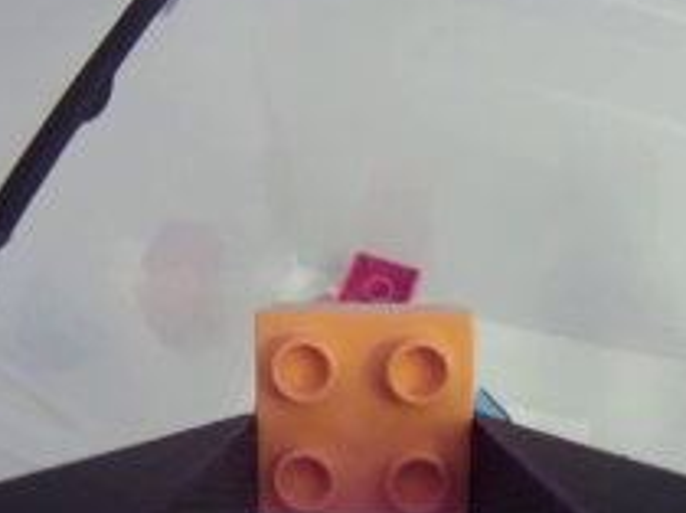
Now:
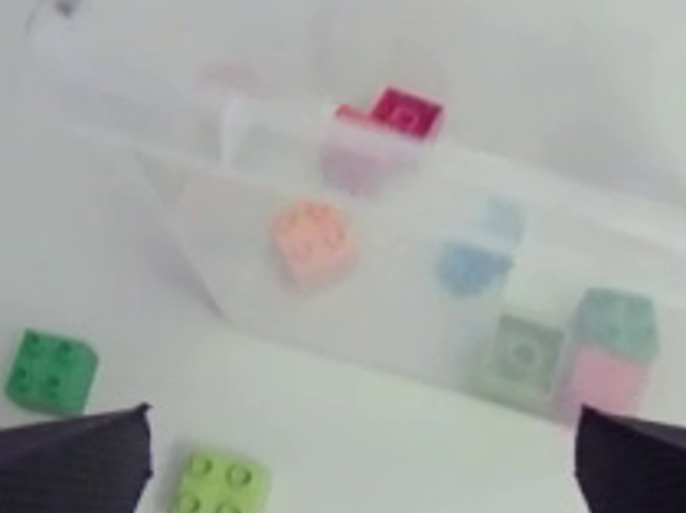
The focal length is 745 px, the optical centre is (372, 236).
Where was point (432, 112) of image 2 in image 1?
[409, 277]
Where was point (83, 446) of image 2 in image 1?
on the gripper
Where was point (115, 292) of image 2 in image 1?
hidden
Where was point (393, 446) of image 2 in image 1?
out of view
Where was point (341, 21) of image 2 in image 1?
[306, 185]
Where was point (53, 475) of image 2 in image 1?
on the gripper
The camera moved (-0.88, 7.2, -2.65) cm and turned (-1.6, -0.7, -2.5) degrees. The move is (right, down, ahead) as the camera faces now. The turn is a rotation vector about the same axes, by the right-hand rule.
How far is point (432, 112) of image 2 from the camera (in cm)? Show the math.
Match in image 1: (409, 277)
Lens distortion: small
With the camera's turn undone = (409, 277) rotated by (1.6, 0.7, 2.5) degrees = (417, 258)
Parallax in y = 258 - 112 = 146 px
Pixels from centre = 258 - 236 = 22 px
Depth = (focal length * move down - pixels from centre * move ahead) / parallax = (745 * 7.2 - 22 * (-2.65)) / 146 = (5364 - (-58.3)) / 146 = 5422.3 / 146 = 37.1 cm
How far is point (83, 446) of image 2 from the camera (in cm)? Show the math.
Match in image 1: it moves with the camera, so can't triangulate
Estimated depth ≈ 8.4 cm
